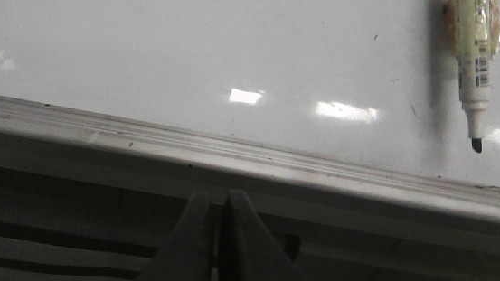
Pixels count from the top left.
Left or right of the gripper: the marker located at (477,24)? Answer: right
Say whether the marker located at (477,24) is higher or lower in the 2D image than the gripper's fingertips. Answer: higher
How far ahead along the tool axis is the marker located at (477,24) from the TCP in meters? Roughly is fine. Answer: 0.13m
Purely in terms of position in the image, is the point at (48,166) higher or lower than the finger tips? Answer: higher
